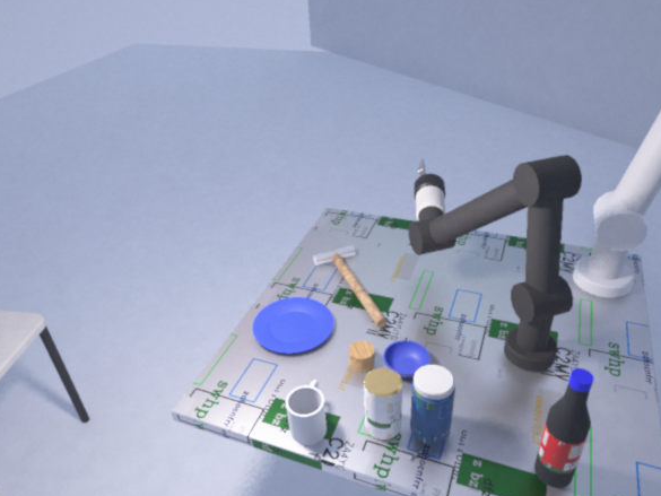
If I drew a straight line from the bottle at x=565, y=433 to the mug at x=306, y=405, how long would it be? The distance from the bottle at x=565, y=433 to the mug at x=306, y=405 is 1.4ft.
Next: the mug at x=306, y=405 or the surface at x=381, y=203, which is closer to the camera? Depth-wise, of the mug at x=306, y=405 and the surface at x=381, y=203, the nearer is the mug at x=306, y=405.
Need depth of the bowl at x=406, y=357 from the camera. The distance from the camera to the bowl at x=406, y=357 comes out to 3.7ft.
Tell me the distance between the jar at x=432, y=403 and the bowl at x=406, y=357. Taking depth into account, the jar at x=432, y=403 and the bowl at x=406, y=357 are 0.8ft apart.
please estimate depth for the surface at x=287, y=328 The distance between the lens and the surface at x=287, y=328 is 4.0ft.
From the camera's point of view, is the bottle at x=565, y=433 or the surface at x=173, y=350 farther away? Of the surface at x=173, y=350 and the bottle at x=565, y=433, the one sitting further away is the surface at x=173, y=350.
Using depth, how far is the surface at x=596, y=216 from the surface at x=616, y=277? The direct distance between the surface at x=596, y=216 and the surface at x=616, y=277 works out to 0.5ft.
